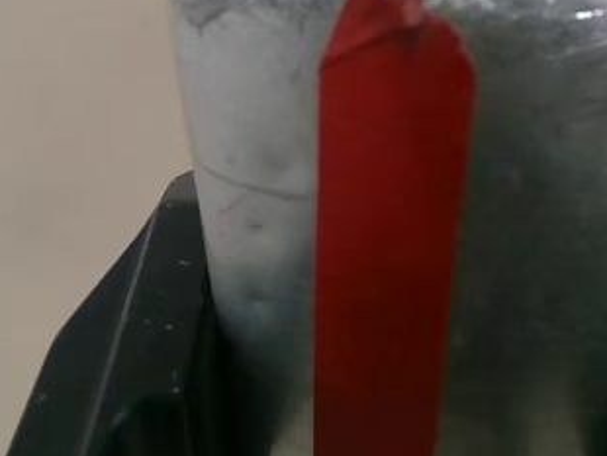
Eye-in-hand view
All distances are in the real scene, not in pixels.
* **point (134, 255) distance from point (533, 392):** 0.04 m
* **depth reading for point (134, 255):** 0.07 m
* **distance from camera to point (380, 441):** 0.06 m
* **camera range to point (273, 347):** 0.06 m
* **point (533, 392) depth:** 0.06 m
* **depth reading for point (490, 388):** 0.06 m
